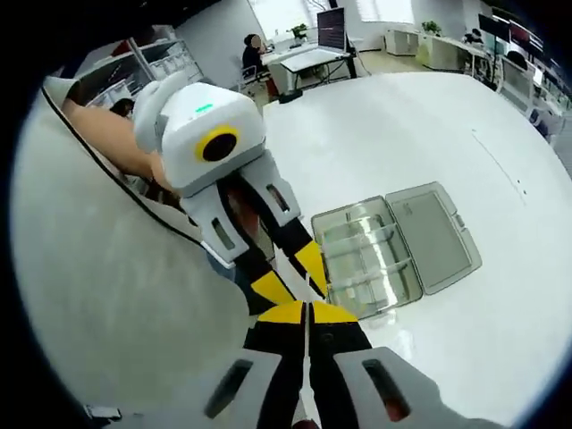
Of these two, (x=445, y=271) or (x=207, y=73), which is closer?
(x=445, y=271)

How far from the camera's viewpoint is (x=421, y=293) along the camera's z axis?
7.34 inches

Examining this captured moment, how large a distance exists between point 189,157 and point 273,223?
0.267 ft

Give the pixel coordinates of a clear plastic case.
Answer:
[394,246]

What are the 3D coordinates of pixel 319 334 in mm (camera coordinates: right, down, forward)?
(8, 51, 70)

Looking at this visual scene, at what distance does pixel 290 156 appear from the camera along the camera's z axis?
1.466 ft

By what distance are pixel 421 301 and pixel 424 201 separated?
0.16 m

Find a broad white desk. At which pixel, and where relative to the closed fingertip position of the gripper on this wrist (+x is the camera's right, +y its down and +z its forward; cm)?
[428, 135], offset (30.9, -26.0, 23.3)

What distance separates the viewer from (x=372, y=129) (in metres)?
0.42

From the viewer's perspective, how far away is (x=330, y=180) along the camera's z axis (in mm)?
371

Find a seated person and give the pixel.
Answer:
(254, 54)

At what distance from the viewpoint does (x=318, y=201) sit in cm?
35.4

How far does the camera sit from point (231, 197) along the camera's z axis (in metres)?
0.16

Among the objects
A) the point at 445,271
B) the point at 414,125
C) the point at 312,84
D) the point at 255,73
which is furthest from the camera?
the point at 255,73

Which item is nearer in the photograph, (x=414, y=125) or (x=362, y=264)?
(x=362, y=264)

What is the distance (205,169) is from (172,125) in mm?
38

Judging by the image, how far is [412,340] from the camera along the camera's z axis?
18.8cm

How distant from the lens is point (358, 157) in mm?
383

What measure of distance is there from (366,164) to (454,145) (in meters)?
0.25

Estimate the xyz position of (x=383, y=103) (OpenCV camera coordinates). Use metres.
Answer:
(0.263, -0.360, 0.475)
